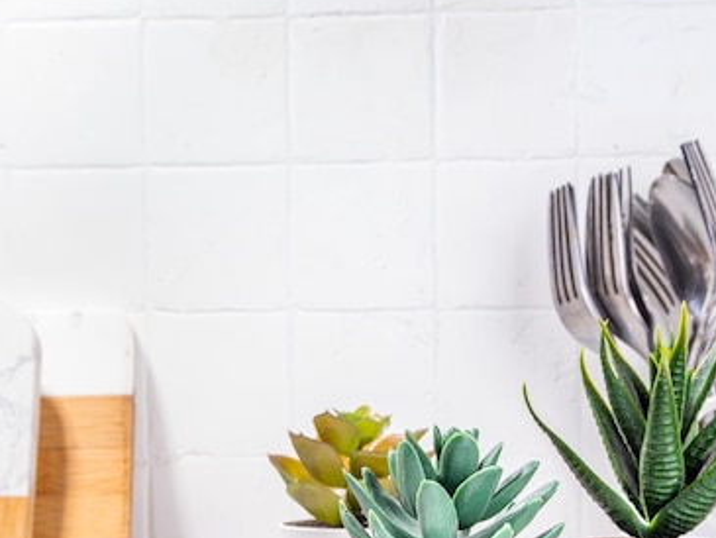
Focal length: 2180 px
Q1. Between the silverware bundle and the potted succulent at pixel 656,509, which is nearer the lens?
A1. the potted succulent

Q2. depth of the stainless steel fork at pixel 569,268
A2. ~119.1 centimeters

